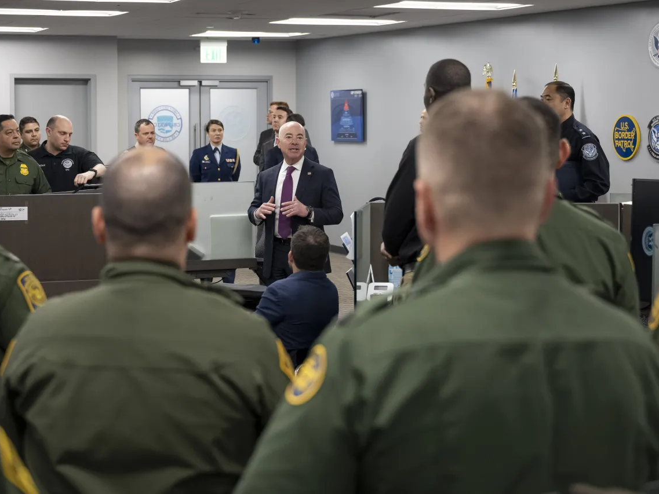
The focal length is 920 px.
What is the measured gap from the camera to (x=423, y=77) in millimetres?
10734

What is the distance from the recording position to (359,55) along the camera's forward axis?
468 inches

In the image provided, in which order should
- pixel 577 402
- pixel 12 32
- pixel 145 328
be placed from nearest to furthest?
pixel 577 402 → pixel 145 328 → pixel 12 32

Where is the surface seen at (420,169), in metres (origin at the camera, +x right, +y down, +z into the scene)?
(0.11, -0.09, 1.07)

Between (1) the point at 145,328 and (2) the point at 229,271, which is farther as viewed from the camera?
(2) the point at 229,271

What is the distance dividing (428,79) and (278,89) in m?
10.4

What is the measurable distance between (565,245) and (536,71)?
735cm

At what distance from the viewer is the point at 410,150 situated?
9.89 feet

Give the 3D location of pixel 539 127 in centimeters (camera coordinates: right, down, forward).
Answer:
(25, -14, 107)

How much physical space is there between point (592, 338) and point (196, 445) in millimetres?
702

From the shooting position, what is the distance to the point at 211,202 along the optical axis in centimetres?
644

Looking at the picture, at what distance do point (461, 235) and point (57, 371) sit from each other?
0.73 meters

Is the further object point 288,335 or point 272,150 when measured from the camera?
point 272,150

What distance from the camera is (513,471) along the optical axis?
3.22 ft

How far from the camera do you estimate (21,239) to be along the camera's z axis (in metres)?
5.02

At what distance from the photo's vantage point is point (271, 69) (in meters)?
13.2

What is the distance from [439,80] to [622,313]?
1987mm

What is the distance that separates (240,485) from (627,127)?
7.61m

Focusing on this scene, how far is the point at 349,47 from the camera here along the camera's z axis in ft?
39.5

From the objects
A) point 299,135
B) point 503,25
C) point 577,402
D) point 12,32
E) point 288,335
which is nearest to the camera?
point 577,402

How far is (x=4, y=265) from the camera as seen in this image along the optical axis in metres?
2.13

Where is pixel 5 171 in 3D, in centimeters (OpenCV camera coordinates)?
(-208, -48, 592)

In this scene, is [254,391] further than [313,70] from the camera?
No
